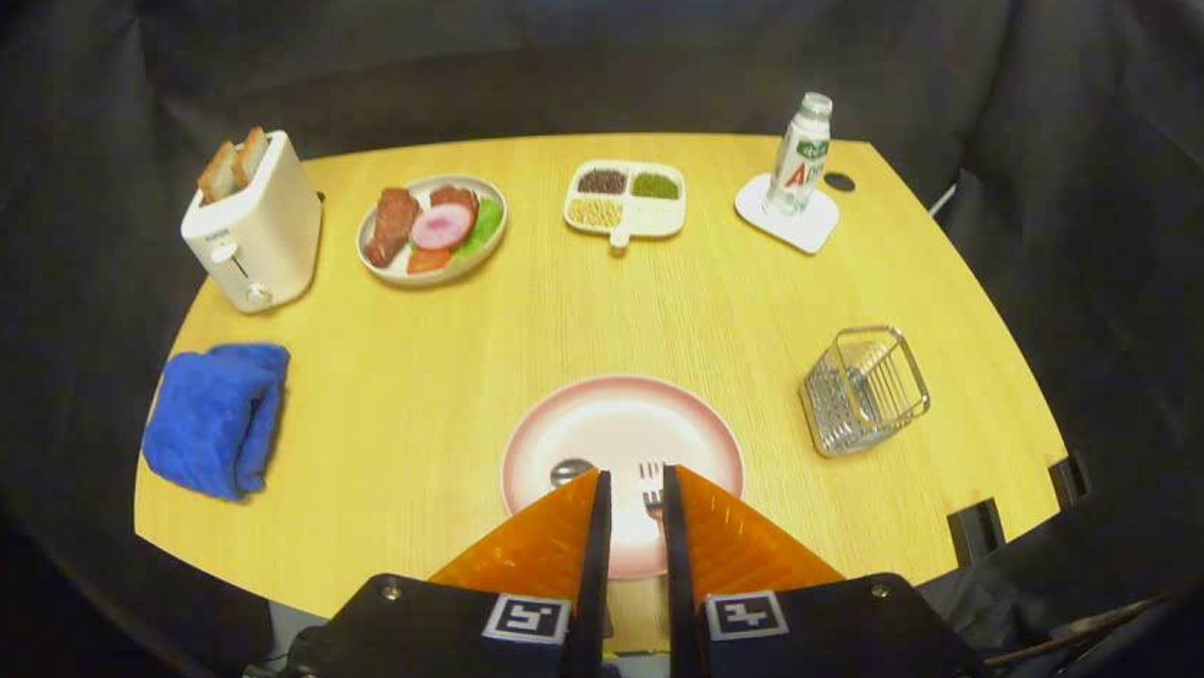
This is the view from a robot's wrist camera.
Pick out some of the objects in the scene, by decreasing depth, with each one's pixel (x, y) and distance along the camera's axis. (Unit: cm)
- white divided tray: [622, 217]; 58.4 cm
- white bottle: [803, 149]; 53.4 cm
- metal wire basket: [868, 385]; 42.3 cm
- round food plate: [626, 426]; 38.8 cm

